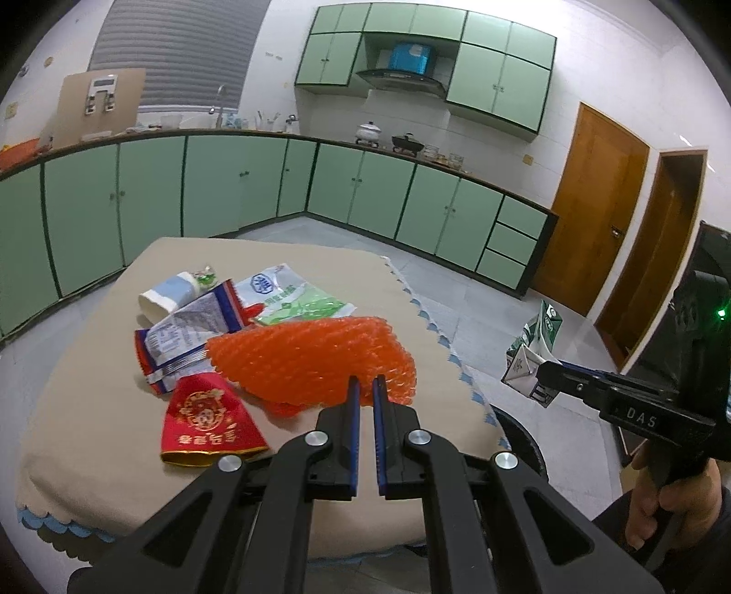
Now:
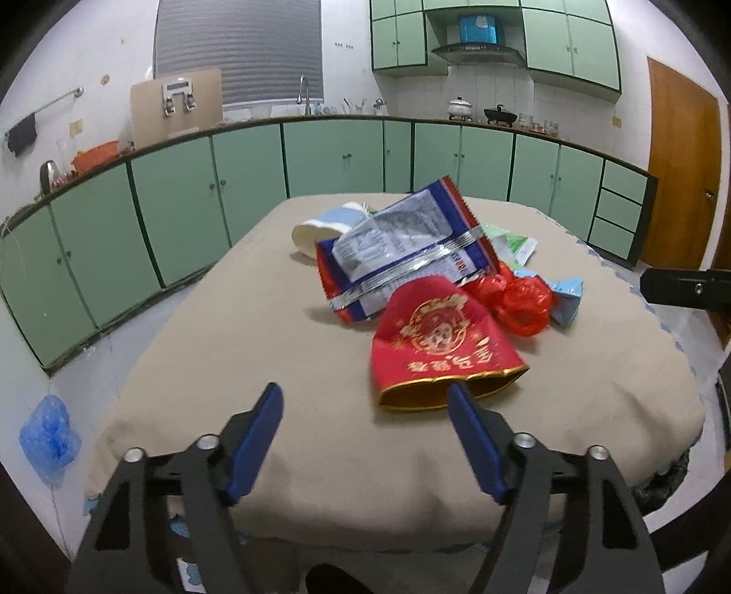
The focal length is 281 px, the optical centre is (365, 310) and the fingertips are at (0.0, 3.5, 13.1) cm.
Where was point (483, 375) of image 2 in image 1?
[223, 452]
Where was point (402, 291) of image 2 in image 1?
[180, 383]
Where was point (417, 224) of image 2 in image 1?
[202, 322]
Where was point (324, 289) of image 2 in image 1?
[142, 367]
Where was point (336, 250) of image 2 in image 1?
[147, 340]
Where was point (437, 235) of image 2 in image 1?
[217, 332]
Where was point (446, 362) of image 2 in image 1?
[205, 437]
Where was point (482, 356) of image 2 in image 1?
[229, 436]
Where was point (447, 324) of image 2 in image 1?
[209, 409]
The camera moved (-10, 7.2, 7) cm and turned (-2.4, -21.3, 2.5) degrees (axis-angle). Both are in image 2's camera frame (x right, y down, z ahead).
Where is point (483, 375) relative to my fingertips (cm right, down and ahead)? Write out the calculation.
Same point in image 1: (223, 452)
Lens distortion: too large to triangulate
Depth by eye ≈ 14.4 cm
Right of the camera ≈ 6.5 cm
Down from the camera ≈ 3.6 cm
Offset = (right, down, depth) - fingertips = (6.5, 3.6, 14.4) - (0.0, 3.5, 13.1) = (6.5, 0.1, 1.3) cm
Between the fingers? no
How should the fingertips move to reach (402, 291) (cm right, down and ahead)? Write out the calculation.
Same point in image 1: (180, 383)
Lens distortion: too large to triangulate
Depth by eye ≈ 18.1 cm
Right of the camera = (x - centre x) * depth / focal length = (402 - 365) * 18.1 / 281 = 2.4 cm
Down from the camera = (y - centre y) * depth / focal length = (291 - 310) * 18.1 / 281 = -1.2 cm
Offset = (right, down, depth) - fingertips = (2.4, -1.2, 18.1) - (0.0, 3.5, 13.1) = (2.4, -4.7, 5.0) cm
Between the fingers? no
